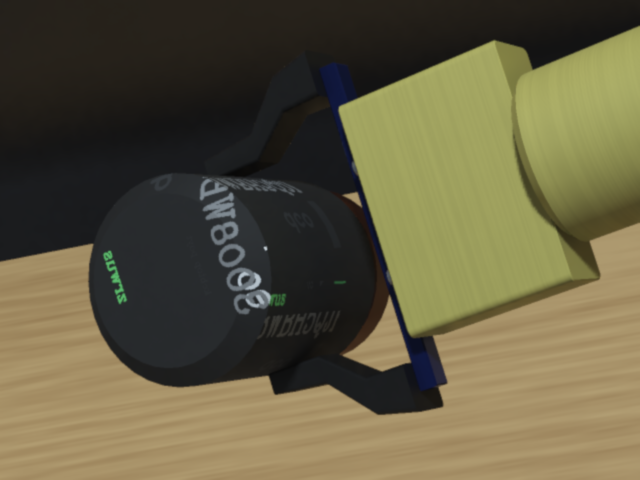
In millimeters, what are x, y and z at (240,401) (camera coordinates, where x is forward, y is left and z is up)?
(917, 41, -83)

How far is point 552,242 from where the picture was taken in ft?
1.621

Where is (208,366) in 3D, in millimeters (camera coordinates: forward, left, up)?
(508, 32, -36)

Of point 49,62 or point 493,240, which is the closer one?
point 493,240

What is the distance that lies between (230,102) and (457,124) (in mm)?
527

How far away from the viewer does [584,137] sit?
1.566 feet

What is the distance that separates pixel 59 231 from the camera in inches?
43.21

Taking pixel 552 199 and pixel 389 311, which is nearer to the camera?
pixel 552 199

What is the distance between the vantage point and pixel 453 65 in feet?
1.665

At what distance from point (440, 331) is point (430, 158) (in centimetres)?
5.1

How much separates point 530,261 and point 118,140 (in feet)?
1.894

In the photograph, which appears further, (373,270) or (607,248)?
(607,248)

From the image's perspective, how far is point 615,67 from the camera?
477 millimetres

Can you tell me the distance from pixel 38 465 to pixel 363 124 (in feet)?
1.496

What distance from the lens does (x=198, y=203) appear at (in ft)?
1.662

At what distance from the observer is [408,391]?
0.518 metres

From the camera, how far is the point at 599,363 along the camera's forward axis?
2.882 feet
